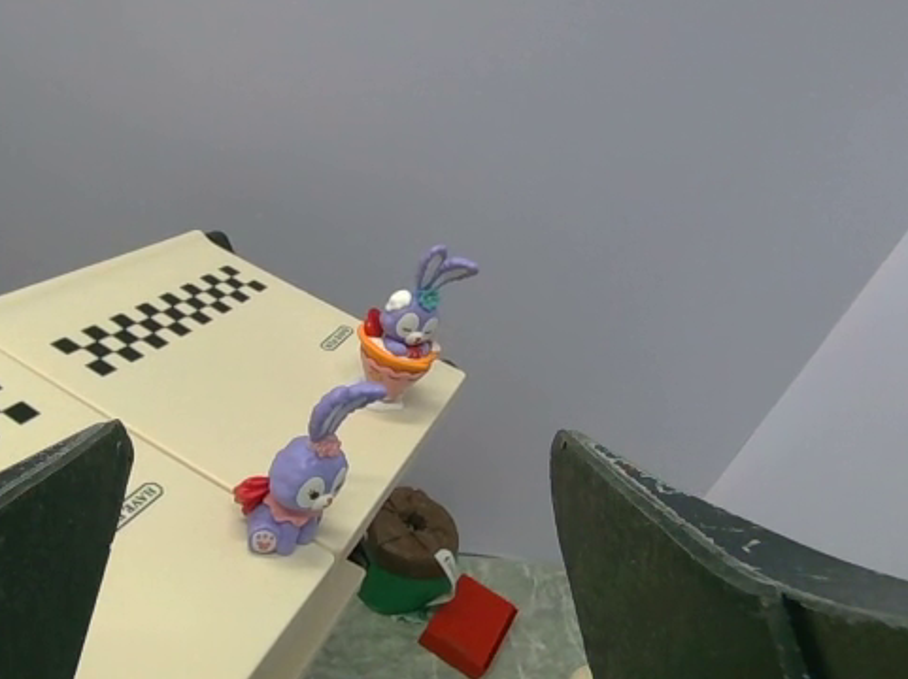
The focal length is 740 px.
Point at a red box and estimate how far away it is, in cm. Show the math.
Location: (467, 629)
Endpoints: (440, 607), (500, 647)
Apparent size = sqrt((500 - 440)**2 + (647 - 607)**2) = 72 px
True size ~ 8.5 cm
Distance from the camera = focal length * true size / apparent size = 740 * 8.5 / 72 = 87.4 cm
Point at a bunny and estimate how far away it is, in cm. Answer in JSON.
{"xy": [282, 502], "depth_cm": 31.1}
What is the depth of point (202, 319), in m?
0.481
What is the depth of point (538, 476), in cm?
100.1
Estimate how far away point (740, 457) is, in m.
1.021
